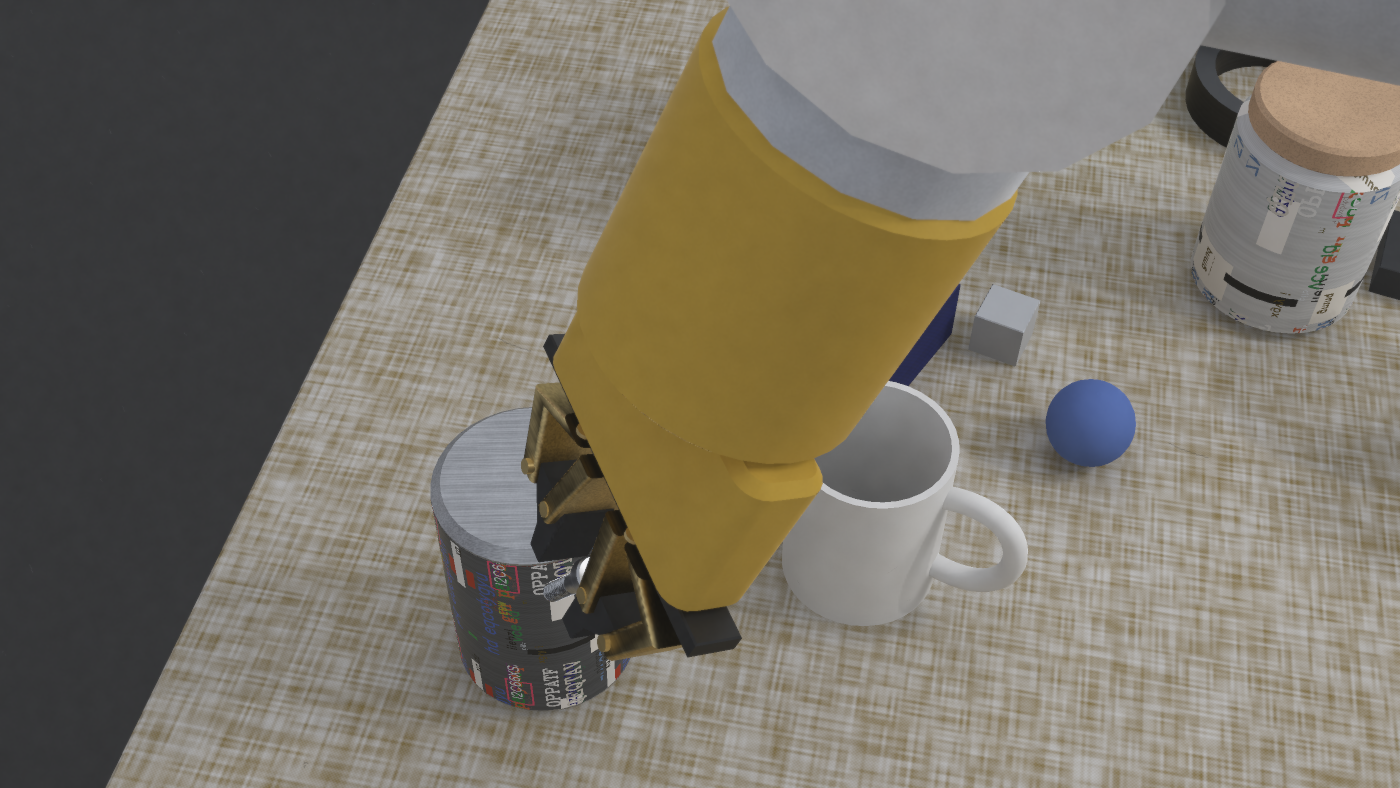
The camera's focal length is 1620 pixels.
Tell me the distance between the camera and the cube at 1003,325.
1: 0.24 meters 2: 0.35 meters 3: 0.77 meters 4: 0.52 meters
3

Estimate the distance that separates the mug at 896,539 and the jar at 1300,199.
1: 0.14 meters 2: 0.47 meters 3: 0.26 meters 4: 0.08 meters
3

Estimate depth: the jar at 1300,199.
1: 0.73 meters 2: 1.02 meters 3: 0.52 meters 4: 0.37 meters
1

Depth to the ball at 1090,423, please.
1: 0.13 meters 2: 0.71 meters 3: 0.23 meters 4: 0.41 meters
2

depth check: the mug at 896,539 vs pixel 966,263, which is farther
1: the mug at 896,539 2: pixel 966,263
1

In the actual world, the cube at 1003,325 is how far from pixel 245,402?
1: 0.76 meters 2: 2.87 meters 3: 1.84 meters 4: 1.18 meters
4

